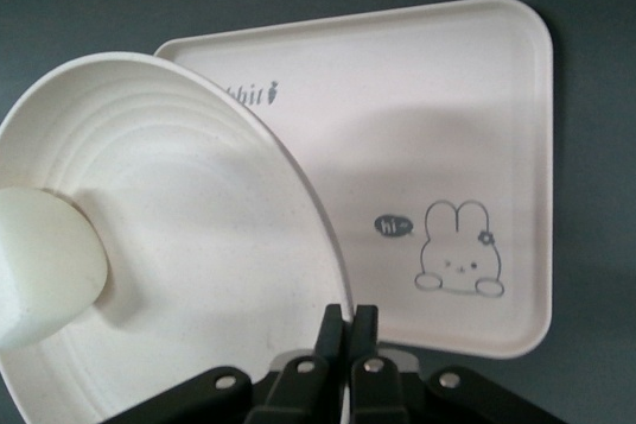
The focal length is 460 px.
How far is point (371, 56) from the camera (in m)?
0.299
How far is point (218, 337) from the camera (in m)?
0.193
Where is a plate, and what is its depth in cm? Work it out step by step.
Location: (412, 114)
Edge pixels: (349, 17), (393, 341)
Size in pixels = √((393 - 349)² + (341 - 17)²) = 327 px
Physical size ≈ 22.2 cm
Depth = focal length × physical size / size in pixels = 460 × 22.2 / 327 = 31.2 cm
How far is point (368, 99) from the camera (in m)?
0.303
